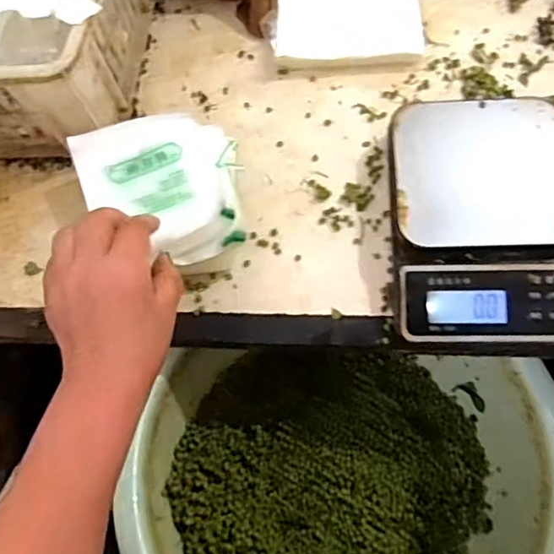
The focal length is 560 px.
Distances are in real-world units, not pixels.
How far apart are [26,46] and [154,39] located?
18.8 cm

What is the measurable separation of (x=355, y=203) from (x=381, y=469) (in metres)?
0.265

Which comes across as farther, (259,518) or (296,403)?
(296,403)

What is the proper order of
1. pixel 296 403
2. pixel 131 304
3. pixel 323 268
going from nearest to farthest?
pixel 131 304
pixel 323 268
pixel 296 403

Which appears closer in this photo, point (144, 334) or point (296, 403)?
point (144, 334)

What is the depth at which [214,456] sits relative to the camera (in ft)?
1.827

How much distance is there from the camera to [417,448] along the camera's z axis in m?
0.585

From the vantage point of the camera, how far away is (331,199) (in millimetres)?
519

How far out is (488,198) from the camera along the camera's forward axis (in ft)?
1.476

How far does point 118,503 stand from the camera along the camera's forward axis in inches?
19.10

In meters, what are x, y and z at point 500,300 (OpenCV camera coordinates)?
(0.177, 0.018, 0.437)

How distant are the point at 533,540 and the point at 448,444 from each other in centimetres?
12.6

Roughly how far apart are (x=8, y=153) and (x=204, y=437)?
1.134 ft

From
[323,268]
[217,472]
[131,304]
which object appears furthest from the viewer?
[217,472]

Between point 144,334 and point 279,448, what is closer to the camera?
point 144,334

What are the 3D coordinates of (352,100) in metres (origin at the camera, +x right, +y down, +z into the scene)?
(0.078, -0.181, 0.562)

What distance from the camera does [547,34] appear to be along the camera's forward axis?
561 mm

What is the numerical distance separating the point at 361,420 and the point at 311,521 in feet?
0.357

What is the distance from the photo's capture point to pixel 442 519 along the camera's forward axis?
56.9 cm

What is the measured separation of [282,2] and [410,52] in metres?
0.151

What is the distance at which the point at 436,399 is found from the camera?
62.5cm

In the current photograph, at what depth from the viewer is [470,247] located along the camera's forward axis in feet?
1.436

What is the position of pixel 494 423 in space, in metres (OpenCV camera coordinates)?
(0.223, 0.149, 0.576)
